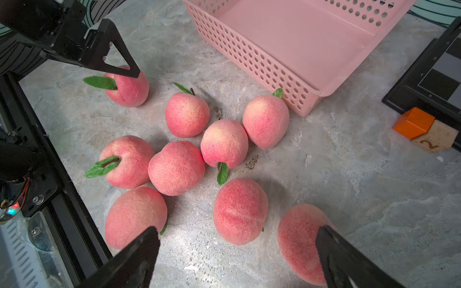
Query: To keep a napkin apart from the pink basket at (300,44), which side of the photo, left or right, should it be placed on?
Result: Left.
Query: If the gripper visits the orange cube at (413,123) and then comes home, is the homeward part of the trip rightward as seen from the wrist camera?
Result: No.
